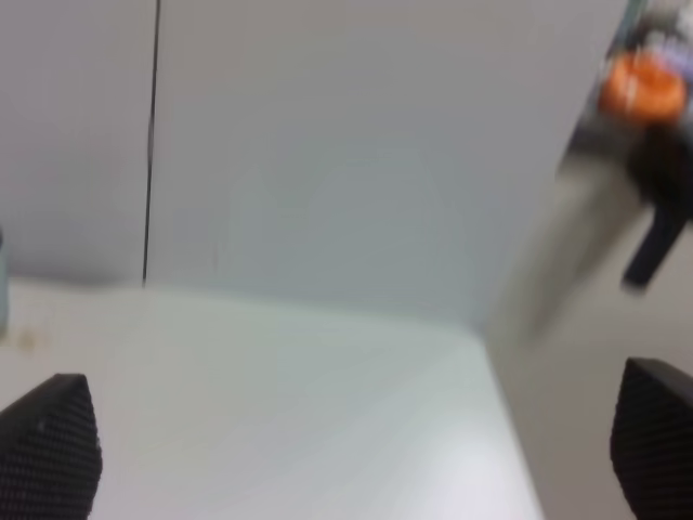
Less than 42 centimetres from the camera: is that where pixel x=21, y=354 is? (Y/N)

N.

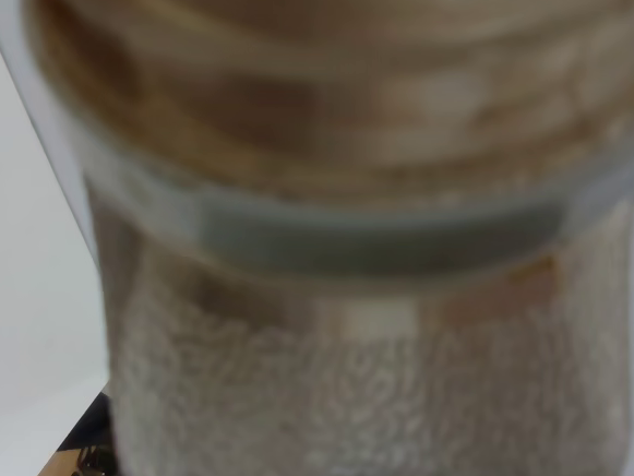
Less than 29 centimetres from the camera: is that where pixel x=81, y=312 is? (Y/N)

N.

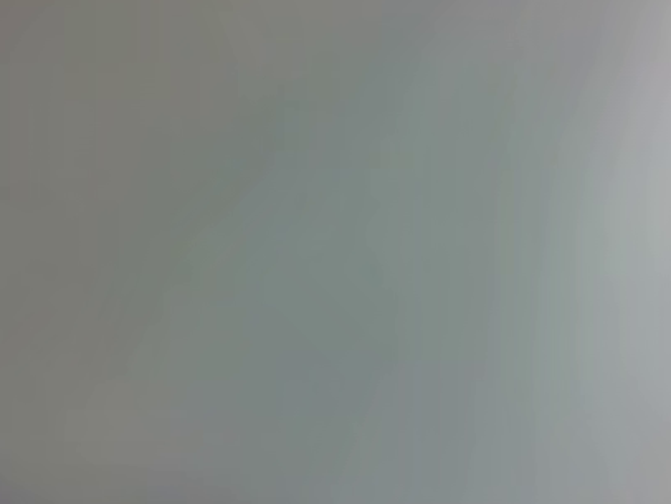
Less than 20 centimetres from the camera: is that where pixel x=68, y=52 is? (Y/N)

N.

